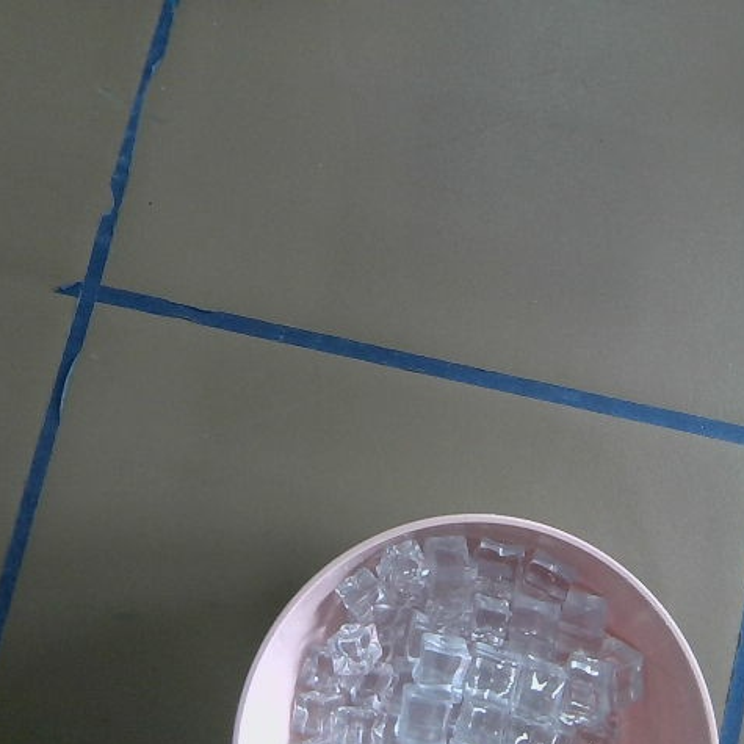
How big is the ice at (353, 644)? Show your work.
Actual size ≈ 2.5 cm
Opposite edges: (348, 623), (362, 674)
Apparent size = √((362 − 348)² + (674 − 623)²) = 53 px
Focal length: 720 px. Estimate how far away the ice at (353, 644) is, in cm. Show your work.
Depth = focal length × actual size / apparent size = 720 × 2.5 / 53 = 34.0 cm
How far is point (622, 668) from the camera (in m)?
0.348
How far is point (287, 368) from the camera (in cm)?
41.4
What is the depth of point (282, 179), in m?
0.424
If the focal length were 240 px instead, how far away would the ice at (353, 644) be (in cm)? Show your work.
Depth = focal length × actual size / apparent size = 240 × 2.5 / 53 = 11.3 cm
